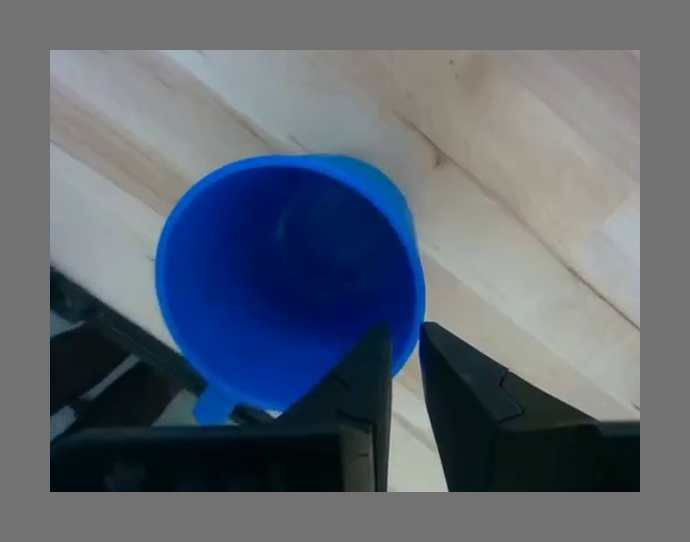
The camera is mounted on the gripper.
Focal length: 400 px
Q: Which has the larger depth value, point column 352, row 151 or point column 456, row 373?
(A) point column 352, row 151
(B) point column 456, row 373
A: (A)
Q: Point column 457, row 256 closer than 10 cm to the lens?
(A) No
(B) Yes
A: (A)
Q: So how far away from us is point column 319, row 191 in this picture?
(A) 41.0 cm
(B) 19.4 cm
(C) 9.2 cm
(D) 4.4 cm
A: (B)
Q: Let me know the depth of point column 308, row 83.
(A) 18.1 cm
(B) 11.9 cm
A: (A)
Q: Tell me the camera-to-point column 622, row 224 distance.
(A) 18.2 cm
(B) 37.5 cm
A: (A)
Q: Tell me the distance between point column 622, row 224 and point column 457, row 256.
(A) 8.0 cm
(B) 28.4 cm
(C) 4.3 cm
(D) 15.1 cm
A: (A)
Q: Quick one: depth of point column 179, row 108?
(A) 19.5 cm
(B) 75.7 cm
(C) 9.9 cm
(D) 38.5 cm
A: (A)
